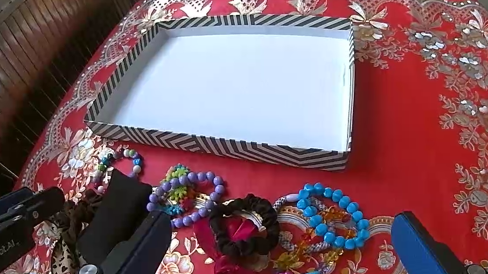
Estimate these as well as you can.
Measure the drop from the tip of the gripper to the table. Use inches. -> 4.4 inches
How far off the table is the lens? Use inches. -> 9.3 inches
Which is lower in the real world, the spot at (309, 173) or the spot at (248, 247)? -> the spot at (309, 173)
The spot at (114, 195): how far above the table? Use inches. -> 1.3 inches
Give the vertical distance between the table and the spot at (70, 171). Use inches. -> 0.0 inches
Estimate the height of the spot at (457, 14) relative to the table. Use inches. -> 0.6 inches
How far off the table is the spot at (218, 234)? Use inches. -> 1.0 inches
